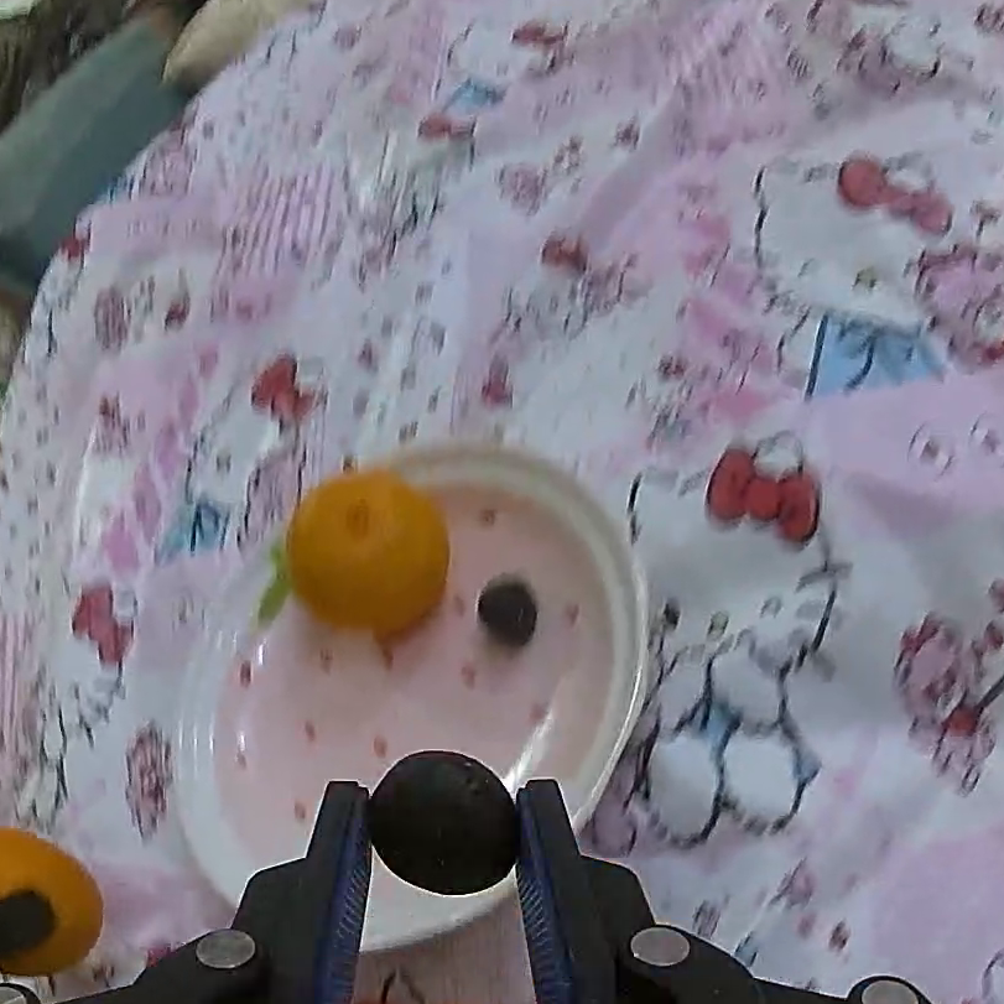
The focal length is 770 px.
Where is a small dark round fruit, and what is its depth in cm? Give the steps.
Location: (442, 813)
Edges: (442, 752), (442, 893)
Apparent size = 893 − 752 = 141 px
Physical size ≈ 2.3 cm
Depth = focal length × physical size ÷ apparent size = 770 × 2.3 ÷ 141 = 12.6 cm
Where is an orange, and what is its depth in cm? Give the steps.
Location: (365, 540)
Edges: (286, 553), (448, 553)
Apparent size = 448 − 286 = 162 px
Physical size ≈ 6.2 cm
Depth = focal length × physical size ÷ apparent size = 770 × 6.2 ÷ 162 = 29.5 cm
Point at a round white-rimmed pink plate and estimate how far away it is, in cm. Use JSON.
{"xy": [290, 707], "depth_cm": 31.5}
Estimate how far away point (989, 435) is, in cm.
19.2
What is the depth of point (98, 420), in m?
0.465
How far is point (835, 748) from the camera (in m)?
0.199
